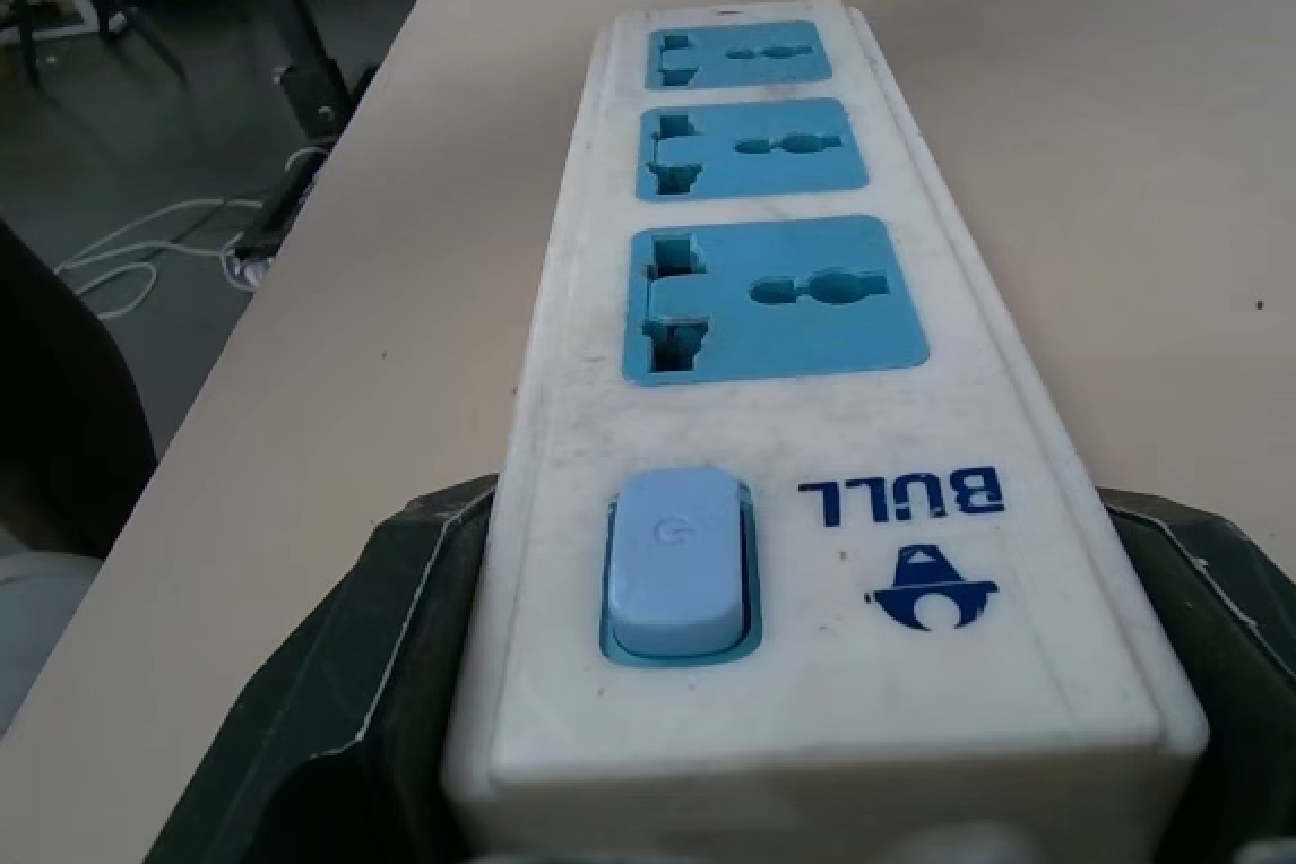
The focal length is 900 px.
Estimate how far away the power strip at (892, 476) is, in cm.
8.7
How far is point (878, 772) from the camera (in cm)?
6.2
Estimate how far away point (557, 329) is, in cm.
10.4
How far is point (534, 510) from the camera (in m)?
0.080
